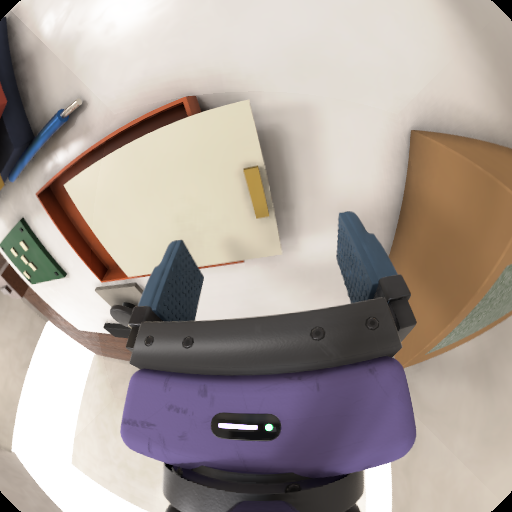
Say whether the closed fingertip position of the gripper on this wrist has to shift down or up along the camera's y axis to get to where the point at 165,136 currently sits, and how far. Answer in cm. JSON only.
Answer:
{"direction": "up", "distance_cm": 7.5}

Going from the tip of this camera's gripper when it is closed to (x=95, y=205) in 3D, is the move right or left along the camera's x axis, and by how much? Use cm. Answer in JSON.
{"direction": "left", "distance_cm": 15.1}

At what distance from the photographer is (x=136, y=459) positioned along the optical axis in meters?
1.916

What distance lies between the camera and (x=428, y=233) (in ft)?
0.475

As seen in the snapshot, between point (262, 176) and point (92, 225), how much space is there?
0.172m

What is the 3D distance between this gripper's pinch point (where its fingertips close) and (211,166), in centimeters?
6.6

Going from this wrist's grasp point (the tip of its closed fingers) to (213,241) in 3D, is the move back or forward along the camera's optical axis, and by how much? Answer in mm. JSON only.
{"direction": "forward", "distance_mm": 48}

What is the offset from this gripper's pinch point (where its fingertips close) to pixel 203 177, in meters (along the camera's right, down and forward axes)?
(-0.041, -0.051, 0.006)

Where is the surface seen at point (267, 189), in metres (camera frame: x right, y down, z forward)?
(0.008, -0.047, 0.144)

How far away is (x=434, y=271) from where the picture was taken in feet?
0.463

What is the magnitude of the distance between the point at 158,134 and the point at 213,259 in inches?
4.71

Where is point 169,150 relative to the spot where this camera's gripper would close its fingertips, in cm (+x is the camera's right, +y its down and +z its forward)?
(-6.3, -6.7, -0.9)

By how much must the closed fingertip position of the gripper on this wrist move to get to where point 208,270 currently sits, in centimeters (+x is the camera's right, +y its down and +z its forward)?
(-6.5, 2.3, 13.1)

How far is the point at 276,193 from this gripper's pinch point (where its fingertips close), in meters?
0.079

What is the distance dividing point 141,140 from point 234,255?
125mm

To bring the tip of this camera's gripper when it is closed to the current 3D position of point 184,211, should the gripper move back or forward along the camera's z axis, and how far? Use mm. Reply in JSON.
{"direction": "forward", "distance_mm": 26}

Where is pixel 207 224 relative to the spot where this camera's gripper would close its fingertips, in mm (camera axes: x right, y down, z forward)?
(-44, -21, 35)

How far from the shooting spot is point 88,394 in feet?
9.377

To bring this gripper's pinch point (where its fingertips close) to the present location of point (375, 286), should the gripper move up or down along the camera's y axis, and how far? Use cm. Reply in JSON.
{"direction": "down", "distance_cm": 1.7}

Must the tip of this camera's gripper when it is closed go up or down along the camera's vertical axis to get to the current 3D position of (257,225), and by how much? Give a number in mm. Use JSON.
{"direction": "up", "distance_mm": 20}
